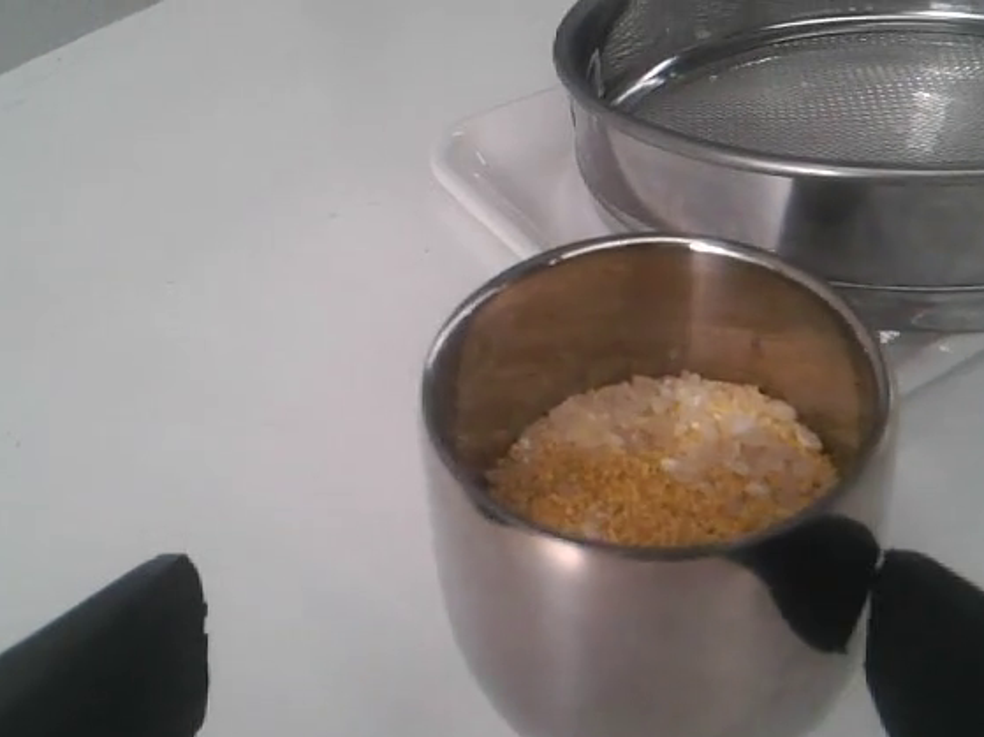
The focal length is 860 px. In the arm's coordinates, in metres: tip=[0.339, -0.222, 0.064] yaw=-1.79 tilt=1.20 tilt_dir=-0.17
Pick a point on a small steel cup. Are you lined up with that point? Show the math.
Small steel cup: pixel (662, 669)
Spot straight below the gripper: (537, 614)
Gap right in the picture ≈ 0.016 m
Gap up in the picture ≈ -0.008 m
Picture right, in the arm's axes = (cos(yaw), sin(yaw)) = (cos(-1.79), sin(-1.79)) = (-0.217, -0.976)
Picture up, in the arm's axes = (-sin(yaw), cos(yaw)) = (0.976, -0.217)
Move = gap right × picture right + gap up × picture up = 0.016 × (-0.217, -0.976) + (-0.008) × (0.976, -0.217) = (-0.011, -0.014) m
Goal = tip + move = (0.339, -0.222) + (-0.011, -0.014) = (0.328, -0.236) m
Length of the move = √((-0.011)² + (-0.014)²) = 0.018 m
Lined up (within 0.02 m)? 0.018 < 0.02, so yes
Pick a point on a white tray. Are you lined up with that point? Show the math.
White tray: pixel (502, 162)
Spot straight below the gripper: (537, 614)
Gap right in the picture ≈ -0.016 m
Gap up in the picture ≈ 0.226 m
Picture right, in the arm's axes = (cos(yaw), sin(yaw)) = (cos(-1.79), sin(-1.79)) = (-0.217, -0.976)
Picture up, in the arm's axes = (-sin(yaw), cos(yaw)) = (0.976, -0.217)
Move = gap right × picture right + gap up × picture up = -0.016 × (-0.217, -0.976) + 0.226 × (0.976, -0.217) = (0.224, -0.033) m
Goal = tip + move = (0.339, -0.222) + (0.224, -0.033) = (0.563, -0.255) m
Length of the move = √(0.224² + (-0.033)²) = 0.226 m
Lined up (within 0.02 m)? 0.226 ≥ 0.02, so no
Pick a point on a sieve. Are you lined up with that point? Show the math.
Sieve: pixel (893, 145)
Spot straight below the gripper: (537, 614)
Gap right in the picture ≈ 0.118 m
Gap up in the picture ≈ 0.208 m
Picture right, in the arm's axes = (cos(yaw), sin(yaw)) = (cos(-1.79), sin(-1.79)) = (-0.217, -0.976)
Picture up, in the arm's axes = (-sin(yaw), cos(yaw)) = (0.976, -0.217)
Move = gap right × picture right + gap up × picture up = 0.118 × (-0.217, -0.976) + 0.208 × (0.976, -0.217) = (0.177, -0.160) m
Goal = tip + move = (0.339, -0.222) + (0.177, -0.160) = (0.516, -0.382) m
Length of the move = √(0.177² + (-0.160)²) = 0.239 m
Lined up (within 0.02 m)? 0.239 ≥ 0.02, so no
